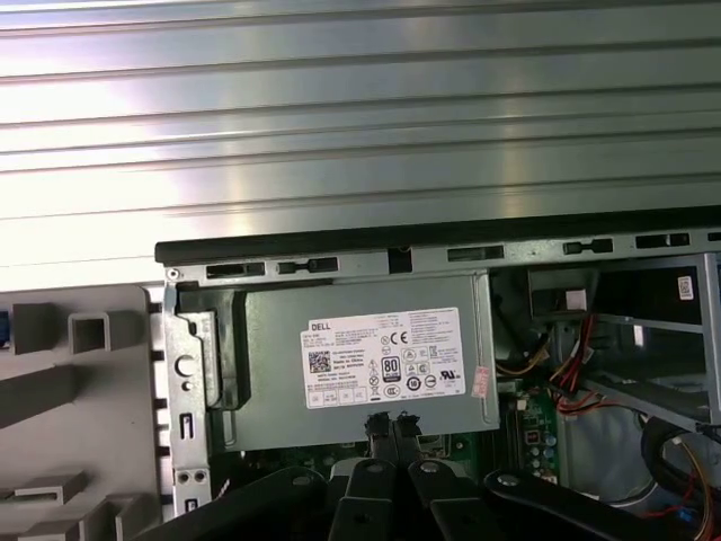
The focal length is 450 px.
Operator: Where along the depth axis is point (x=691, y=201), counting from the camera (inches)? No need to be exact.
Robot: ~15 in
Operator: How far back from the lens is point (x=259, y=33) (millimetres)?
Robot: ~377 mm
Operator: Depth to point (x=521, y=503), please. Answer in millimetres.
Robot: ~101 mm
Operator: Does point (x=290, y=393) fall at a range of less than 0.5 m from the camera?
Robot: Yes
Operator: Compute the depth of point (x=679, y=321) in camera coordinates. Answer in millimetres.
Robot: ~241 mm
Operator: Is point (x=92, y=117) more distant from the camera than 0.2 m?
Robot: Yes
